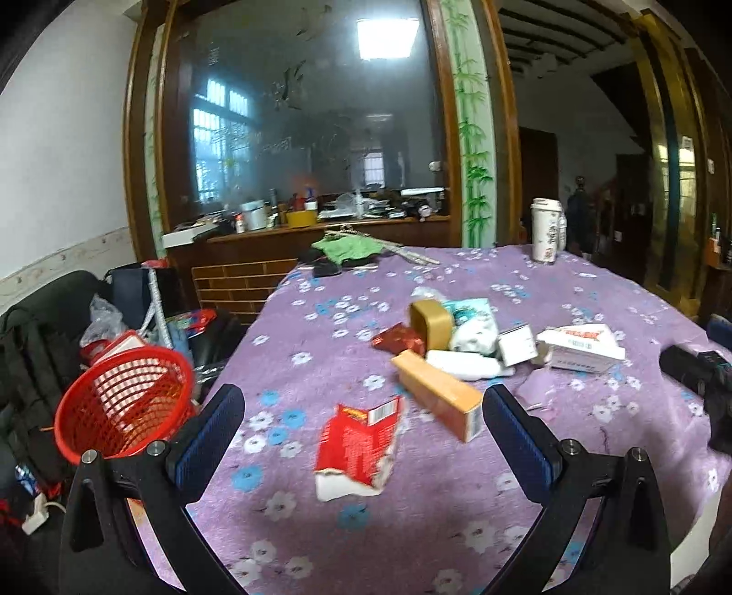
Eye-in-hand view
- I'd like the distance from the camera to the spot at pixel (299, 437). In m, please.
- I'd say 0.229 metres.
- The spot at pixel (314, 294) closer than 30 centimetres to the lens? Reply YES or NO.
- NO
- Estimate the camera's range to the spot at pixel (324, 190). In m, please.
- I'd estimate 1.071 metres.
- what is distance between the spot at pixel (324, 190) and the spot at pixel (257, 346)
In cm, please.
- Approximately 87.2 centimetres.
